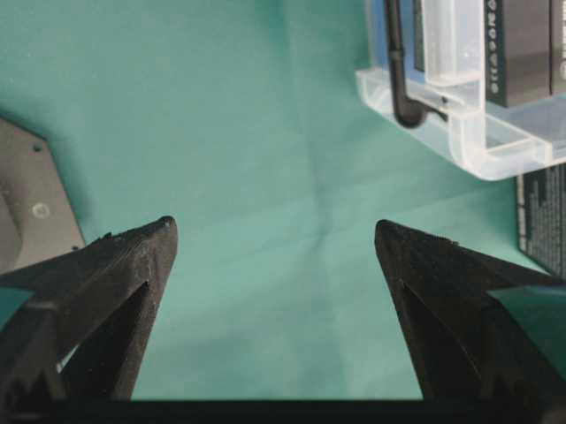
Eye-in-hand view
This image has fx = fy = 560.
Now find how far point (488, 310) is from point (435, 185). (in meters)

About 0.414 m, straight-line.

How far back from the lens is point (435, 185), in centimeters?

The camera is 49.3 cm from point (435, 185).

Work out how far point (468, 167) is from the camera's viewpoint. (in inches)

About 11.9 in from the camera.

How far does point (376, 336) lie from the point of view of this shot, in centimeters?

54.4 cm or so.

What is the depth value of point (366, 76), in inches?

16.3 in from the camera.

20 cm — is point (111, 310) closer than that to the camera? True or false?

True.

